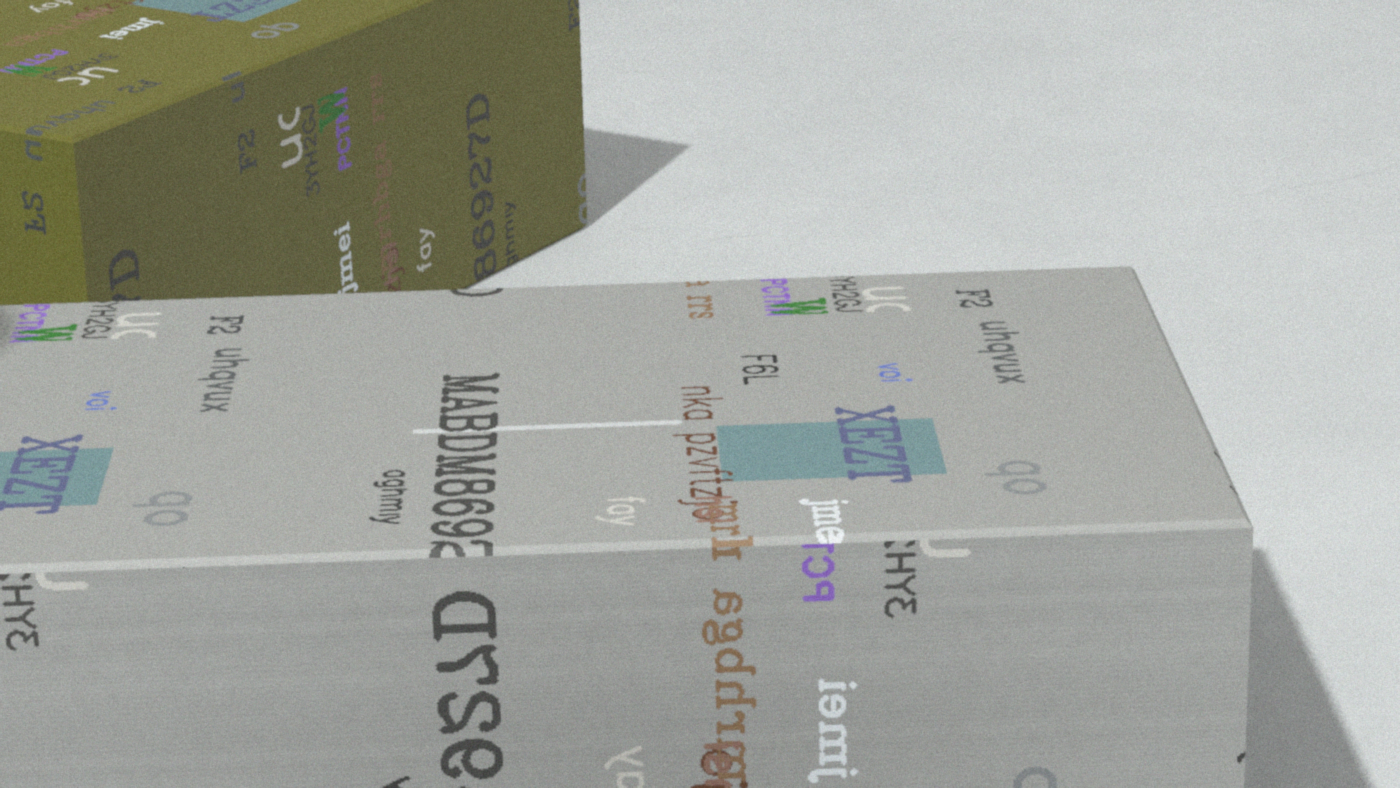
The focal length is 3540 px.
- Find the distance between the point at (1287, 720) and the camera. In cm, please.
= 49.6
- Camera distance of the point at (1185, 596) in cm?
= 40.4
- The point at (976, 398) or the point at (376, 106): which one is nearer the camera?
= point at (976, 398)
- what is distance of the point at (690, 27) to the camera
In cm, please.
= 84.0
